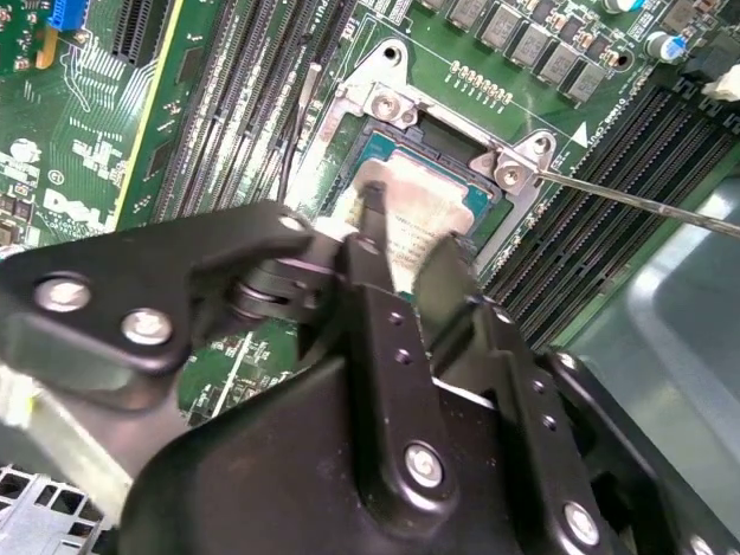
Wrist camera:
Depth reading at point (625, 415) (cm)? That's 10.3 cm.
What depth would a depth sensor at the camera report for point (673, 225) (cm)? 16.6 cm or so.
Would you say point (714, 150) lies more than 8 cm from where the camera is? Yes.
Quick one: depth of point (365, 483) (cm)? 6.3 cm from the camera.
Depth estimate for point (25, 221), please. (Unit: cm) Depth: 16.6 cm.
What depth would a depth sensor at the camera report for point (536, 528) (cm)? It's roughly 6.7 cm from the lens.
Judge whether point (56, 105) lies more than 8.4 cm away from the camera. Yes.
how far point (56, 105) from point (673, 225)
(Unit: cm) Best guess: 21.1 cm.
